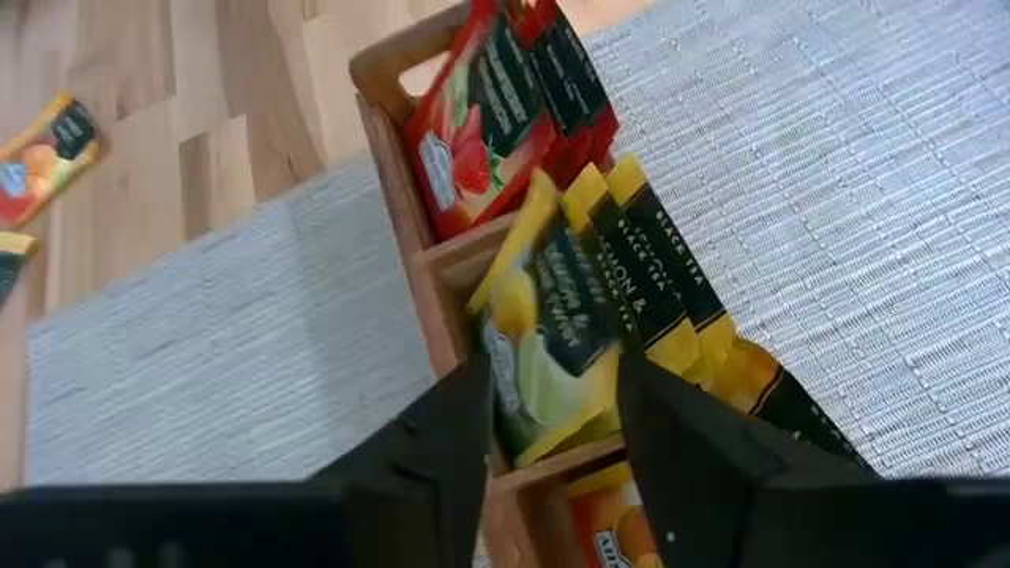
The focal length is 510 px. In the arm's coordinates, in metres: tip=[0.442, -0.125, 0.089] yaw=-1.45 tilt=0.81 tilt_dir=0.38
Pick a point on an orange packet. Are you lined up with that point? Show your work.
Orange packet: at (608, 529)
Spot straight below the gripper: (584, 399)
Offset right in the image ≈ 0.003 m
Offset up in the image ≈ -0.032 m
Image right, in the arm's axes = (cos(yaw), sin(yaw)) = (cos(-1.45), sin(-1.45)) = (0.121, -0.993)
Image up, in the arm's axes = (-sin(yaw), cos(yaw)) = (0.993, 0.121)
Move = offset right × image right + offset up × image up = 0.003 × (0.121, -0.993) + (-0.032) × (0.993, 0.121) = (-0.031, -0.007) m
Goal = tip + move = (0.442, -0.125) + (-0.031, -0.007) = (0.411, -0.132) m
Distance to move = √((-0.031)² + (-0.007)²) = 0.032 m
Lined up (within 0.02 m)? 0.032 ≥ 0.02, so no
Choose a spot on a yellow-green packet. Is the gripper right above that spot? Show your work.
Yellow-green packet: at (551, 341)
Spot straight below the gripper: (584, 399)
Offset right in the image ≈ -0.008 m
Offset up in the image ≈ 0.017 m
Image right, in the arm's axes = (cos(yaw), sin(yaw)) = (cos(-1.45), sin(-1.45)) = (0.121, -0.993)
Image up, in the arm's axes = (-sin(yaw), cos(yaw)) = (0.993, 0.121)
Move = offset right × image right + offset up × image up = -0.008 × (0.121, -0.993) + 0.017 × (0.993, 0.121) = (0.016, 0.010) m
Goal = tip + move = (0.442, -0.125) + (0.016, 0.010) = (0.458, -0.115) m
Distance to move = √(0.016² + 0.010²) = 0.019 m
Lined up (within 0.02 m)? 0.019 < 0.02, so yes
